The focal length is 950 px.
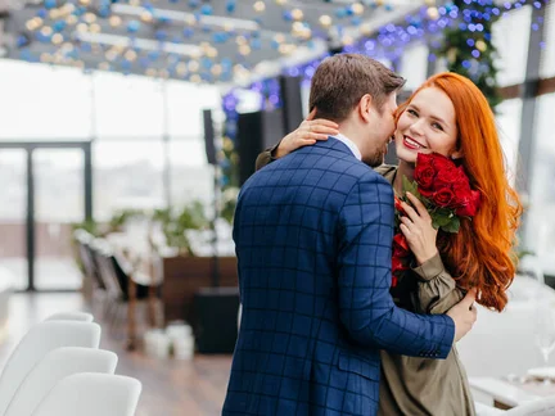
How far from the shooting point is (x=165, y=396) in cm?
714

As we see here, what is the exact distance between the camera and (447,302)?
1957 millimetres

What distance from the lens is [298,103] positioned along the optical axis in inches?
301

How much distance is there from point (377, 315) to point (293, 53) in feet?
44.6

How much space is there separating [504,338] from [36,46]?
478 inches

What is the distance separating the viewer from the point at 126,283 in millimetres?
10178

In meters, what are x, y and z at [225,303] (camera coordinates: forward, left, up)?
(8.92, 0.49, -0.90)

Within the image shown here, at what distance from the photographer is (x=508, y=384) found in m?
3.52

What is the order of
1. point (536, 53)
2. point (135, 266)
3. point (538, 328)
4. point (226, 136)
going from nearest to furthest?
point (538, 328) < point (536, 53) < point (135, 266) < point (226, 136)

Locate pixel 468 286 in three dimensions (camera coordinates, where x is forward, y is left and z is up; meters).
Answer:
(1.99, -0.40, -0.16)

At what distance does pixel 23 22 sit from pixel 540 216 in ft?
26.5

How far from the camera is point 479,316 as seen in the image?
4549mm

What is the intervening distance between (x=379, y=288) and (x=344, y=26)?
1007 cm

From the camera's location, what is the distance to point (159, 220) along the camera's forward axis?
486 inches

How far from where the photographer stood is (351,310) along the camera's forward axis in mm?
1822

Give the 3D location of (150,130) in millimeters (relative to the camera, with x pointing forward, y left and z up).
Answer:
(16893, 2261, 1389)

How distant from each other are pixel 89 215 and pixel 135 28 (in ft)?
17.8

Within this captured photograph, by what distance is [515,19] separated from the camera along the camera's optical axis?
9.76 m

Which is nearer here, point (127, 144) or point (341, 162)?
point (341, 162)

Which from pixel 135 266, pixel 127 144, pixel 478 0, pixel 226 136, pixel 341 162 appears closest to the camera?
pixel 341 162

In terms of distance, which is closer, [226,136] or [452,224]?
[452,224]

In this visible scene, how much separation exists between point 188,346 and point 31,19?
247 inches

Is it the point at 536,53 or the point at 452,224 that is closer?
the point at 452,224
